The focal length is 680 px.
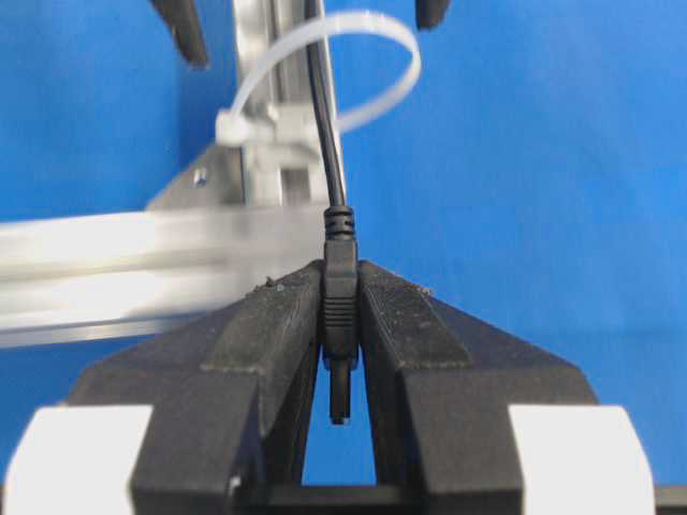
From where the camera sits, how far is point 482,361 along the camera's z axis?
0.079 m

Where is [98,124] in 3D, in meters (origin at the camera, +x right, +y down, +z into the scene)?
(-0.079, -0.044, 0.232)

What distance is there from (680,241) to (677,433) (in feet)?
0.208

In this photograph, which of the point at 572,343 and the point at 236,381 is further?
the point at 572,343

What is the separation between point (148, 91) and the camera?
23.8 centimetres

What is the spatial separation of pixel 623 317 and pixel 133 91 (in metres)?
0.180

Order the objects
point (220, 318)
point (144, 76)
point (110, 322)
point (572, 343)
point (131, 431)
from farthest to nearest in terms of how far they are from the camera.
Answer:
point (144, 76) > point (572, 343) > point (110, 322) > point (220, 318) > point (131, 431)

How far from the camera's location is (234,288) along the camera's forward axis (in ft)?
0.614

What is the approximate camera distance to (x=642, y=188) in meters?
0.234

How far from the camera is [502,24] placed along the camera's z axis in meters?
0.254

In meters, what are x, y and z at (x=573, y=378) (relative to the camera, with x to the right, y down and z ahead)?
(0.026, 0.013, 0.073)

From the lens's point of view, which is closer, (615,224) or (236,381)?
(236,381)

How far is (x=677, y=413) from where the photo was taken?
8.21 inches

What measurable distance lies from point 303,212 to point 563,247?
0.297 ft

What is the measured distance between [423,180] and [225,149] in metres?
0.069

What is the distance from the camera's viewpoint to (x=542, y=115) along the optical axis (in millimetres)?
241

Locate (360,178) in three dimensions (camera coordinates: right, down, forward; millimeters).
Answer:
(10, -25, 230)

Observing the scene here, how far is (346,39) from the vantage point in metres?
0.247

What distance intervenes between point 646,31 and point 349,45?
0.371 ft

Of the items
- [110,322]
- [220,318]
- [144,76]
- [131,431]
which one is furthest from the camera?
[144,76]

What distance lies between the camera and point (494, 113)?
24.1cm

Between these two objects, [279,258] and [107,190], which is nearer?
[279,258]

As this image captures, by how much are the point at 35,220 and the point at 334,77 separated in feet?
0.365
